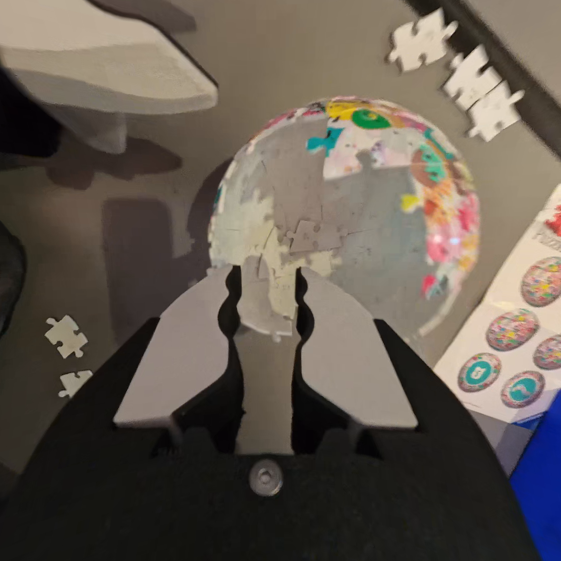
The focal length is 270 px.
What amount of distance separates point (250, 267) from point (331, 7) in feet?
0.58

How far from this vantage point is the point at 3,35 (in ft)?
0.22

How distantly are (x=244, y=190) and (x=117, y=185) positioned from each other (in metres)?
0.13

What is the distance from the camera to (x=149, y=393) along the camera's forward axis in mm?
65

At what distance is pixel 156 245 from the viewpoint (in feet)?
0.68

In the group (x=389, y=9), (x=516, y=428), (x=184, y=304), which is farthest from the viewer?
(x=516, y=428)

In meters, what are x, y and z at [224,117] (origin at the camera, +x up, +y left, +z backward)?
(0.112, 0.039, -0.189)

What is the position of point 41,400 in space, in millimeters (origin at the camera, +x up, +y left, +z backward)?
(-110, 220, -233)

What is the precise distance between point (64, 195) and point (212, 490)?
0.23 metres

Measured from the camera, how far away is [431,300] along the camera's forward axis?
0.10 meters

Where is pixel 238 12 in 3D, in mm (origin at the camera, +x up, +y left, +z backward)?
(167, 27, -174)

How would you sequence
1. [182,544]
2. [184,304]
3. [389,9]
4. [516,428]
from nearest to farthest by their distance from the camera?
[182,544] < [184,304] < [389,9] < [516,428]

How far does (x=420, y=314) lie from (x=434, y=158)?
0.184ft

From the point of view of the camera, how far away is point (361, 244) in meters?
0.10

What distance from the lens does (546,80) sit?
0.669ft

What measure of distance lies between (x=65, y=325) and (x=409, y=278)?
25.7 cm

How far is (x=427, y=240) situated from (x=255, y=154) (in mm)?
73

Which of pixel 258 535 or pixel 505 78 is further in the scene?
pixel 505 78

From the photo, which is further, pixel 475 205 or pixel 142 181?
pixel 142 181

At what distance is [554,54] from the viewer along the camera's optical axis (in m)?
0.20

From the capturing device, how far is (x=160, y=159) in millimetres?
192

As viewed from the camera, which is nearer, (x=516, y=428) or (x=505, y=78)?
(x=505, y=78)

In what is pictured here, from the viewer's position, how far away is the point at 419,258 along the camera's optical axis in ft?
0.31
